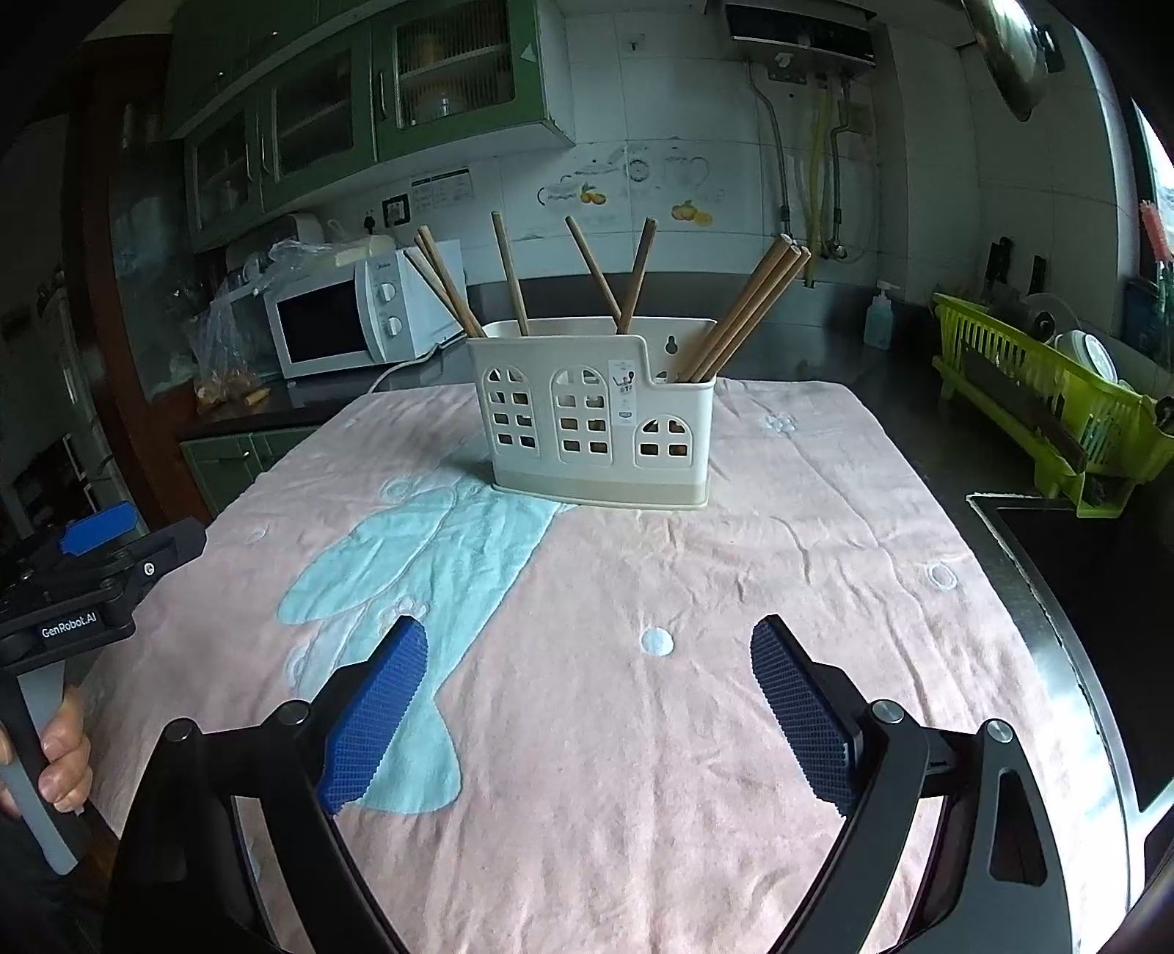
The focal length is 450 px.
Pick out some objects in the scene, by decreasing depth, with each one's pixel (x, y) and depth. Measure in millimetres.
1. green kitchen cabinet: [222, 468]; 905 mm
2. clear plastic bag: [223, 355]; 903 mm
3. soap dispenser bottle: [877, 331]; 827 mm
4. white microwave: [373, 308]; 802 mm
5. white plastic utensil holder: [576, 410]; 339 mm
6. wooden chopstick: [469, 323]; 327 mm
7. wooden chopstick: [704, 348]; 280 mm
8. wooden chopstick: [784, 275]; 214 mm
9. pink blanket: [630, 783]; 187 mm

